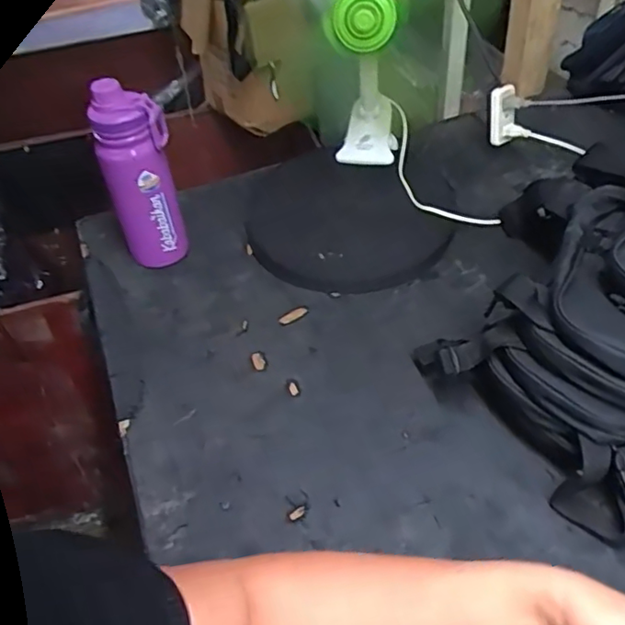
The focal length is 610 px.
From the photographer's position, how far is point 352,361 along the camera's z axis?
26.99 inches

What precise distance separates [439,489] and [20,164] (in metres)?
1.283

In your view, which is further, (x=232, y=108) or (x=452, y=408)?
(x=232, y=108)

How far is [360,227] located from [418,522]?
379 millimetres

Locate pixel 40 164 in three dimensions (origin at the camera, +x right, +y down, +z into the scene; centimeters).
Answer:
(-63.6, -34.5, 143.9)

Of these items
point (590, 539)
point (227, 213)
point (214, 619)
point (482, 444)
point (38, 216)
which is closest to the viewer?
point (214, 619)

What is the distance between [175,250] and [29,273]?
617 millimetres

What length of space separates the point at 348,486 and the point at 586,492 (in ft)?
0.696

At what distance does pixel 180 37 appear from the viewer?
1206 millimetres

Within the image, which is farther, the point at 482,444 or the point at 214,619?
the point at 482,444

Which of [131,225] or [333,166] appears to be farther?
[333,166]

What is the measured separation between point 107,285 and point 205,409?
25.8cm

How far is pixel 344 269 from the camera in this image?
774mm

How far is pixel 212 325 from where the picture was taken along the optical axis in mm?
735

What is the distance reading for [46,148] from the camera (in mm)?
1416

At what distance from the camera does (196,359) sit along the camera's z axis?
700 millimetres

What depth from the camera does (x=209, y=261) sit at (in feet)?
2.707

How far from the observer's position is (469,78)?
1.470 meters

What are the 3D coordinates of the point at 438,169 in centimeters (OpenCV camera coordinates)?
(19.3, -21.9, 94.1)

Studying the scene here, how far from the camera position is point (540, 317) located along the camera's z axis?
0.543m

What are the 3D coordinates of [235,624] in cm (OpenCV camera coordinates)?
(-4.5, 18.3, 36.1)

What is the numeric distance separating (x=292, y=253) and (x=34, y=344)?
0.545 metres

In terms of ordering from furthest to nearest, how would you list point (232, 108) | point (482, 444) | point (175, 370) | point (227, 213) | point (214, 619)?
point (232, 108) > point (227, 213) > point (175, 370) > point (482, 444) > point (214, 619)
